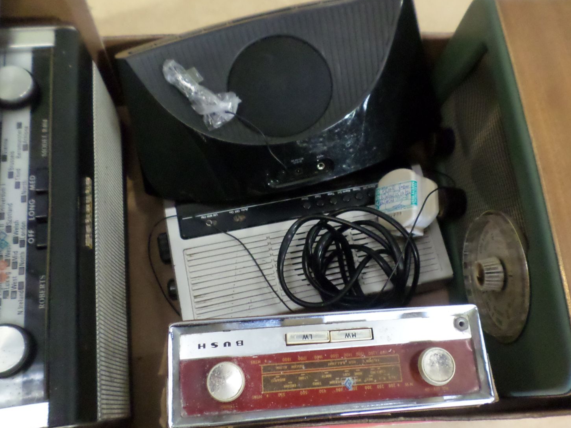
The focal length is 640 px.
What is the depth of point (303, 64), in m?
0.50
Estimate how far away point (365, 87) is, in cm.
49.2
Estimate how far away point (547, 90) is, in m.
0.43
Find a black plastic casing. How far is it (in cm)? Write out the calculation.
Position in the image: (312, 152)
Endpoints: (135, 139), (425, 64)
Span in pixels = sqrt((425 - 135)^2 + (139 - 64)^2) = 300 px
Real span: about 23.7 cm
Distance = focal length * real span / span in pixels = 640 * 23.7 / 300 = 50.6 cm
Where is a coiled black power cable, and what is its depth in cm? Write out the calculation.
Position in the image: (342, 252)
Endpoints: (277, 260), (419, 261)
Span in pixels = sqrt((419 - 277)^2 + (261 - 260)^2) = 142 px
Real span: about 11.5 cm
Distance = focal length * real span / span in pixels = 640 * 11.5 / 142 = 51.8 cm
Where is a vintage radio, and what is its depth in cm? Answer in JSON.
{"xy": [47, 256], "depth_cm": 43.1}
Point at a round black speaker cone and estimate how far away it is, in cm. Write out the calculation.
Position in the image: (280, 85)
Endpoints: (241, 53), (320, 115)
Span in pixels = sqrt((320 - 241)^2 + (115 - 53)^2) = 100 px
Real span: about 7.9 cm
Distance = focal length * real span / span in pixels = 640 * 7.9 / 100 = 50.6 cm
